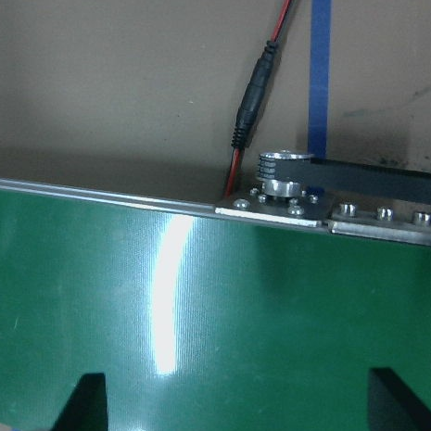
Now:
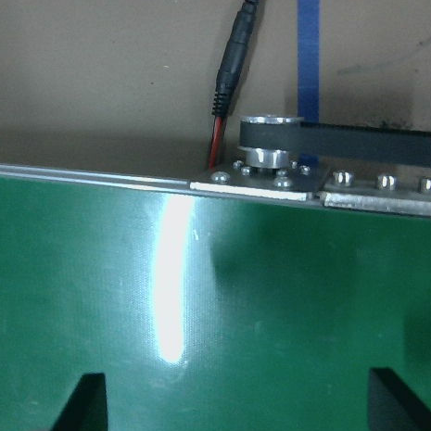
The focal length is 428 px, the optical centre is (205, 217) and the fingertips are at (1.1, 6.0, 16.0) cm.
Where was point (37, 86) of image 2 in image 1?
[69, 113]
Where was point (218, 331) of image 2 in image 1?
[218, 336]
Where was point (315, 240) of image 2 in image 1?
[321, 261]
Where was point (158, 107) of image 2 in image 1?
[183, 136]
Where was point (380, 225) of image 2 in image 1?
[377, 250]
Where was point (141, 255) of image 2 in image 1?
[151, 267]
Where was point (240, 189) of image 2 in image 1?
[259, 215]
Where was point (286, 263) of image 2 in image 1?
[294, 280]
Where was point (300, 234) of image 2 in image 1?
[309, 255]
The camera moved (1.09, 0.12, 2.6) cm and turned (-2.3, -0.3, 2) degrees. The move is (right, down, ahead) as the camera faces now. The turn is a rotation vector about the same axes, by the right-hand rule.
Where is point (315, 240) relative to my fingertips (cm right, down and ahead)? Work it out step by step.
Match in image 1: (321, 261)
Lens distortion: small
Without the rotation = (321, 261) rotated by (2.3, 0.3, -2) degrees = (324, 240)
Shift in x = 324 - 315 = 9 px, too small to triangulate
Depth by eye ≈ 15.5 cm
Right of the camera = (x - centre x) · depth / focal length = (315 - 205) · 15.5 / 428 = 4.0 cm
Down from the camera = (y - centre y) · depth / focal length = (240 - 217) · 15.5 / 428 = 0.8 cm
Offset = (right, down, depth) - fingertips = (4.0, 0.8, 15.5) - (1.1, 6.0, 16.0) = (2.9, -5.2, -0.5) cm
Between the fingers? no
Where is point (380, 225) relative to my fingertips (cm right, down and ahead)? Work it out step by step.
Match in image 1: (377, 250)
Lens distortion: small
Without the rotation = (377, 250) rotated by (2.3, 0.3, -2) degrees = (380, 227)
Shift in y = 227 - 225 = 2 px, too small to triangulate
Depth by eye ≈ 14.6 cm
Right of the camera = (x - centre x) · depth / focal length = (380 - 205) · 14.6 / 428 = 6.0 cm
Down from the camera = (y - centre y) · depth / focal length = (225 - 217) · 14.6 / 428 = 0.3 cm
Offset = (right, down, depth) - fingertips = (6.0, 0.3, 14.6) - (1.1, 6.0, 16.0) = (4.9, -5.7, -1.4) cm
Between the fingers? no
